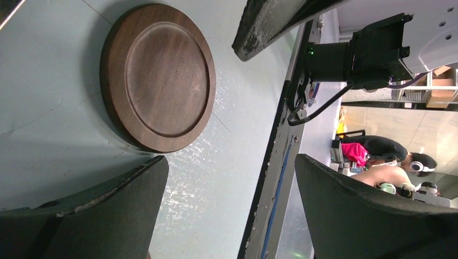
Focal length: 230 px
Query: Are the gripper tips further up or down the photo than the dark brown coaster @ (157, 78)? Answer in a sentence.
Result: The gripper tips are further down in the photo.
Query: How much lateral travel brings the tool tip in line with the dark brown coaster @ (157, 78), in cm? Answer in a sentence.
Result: To line the gripper up with the dark brown coaster @ (157, 78), it needs to move 4.1 centimetres left.
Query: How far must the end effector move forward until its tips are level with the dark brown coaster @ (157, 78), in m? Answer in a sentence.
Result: Counting only the direction the gripper points, the dark brown coaster @ (157, 78) is ahead of the jaw tips by 0.029 metres.
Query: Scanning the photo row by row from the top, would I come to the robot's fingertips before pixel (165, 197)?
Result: Yes.
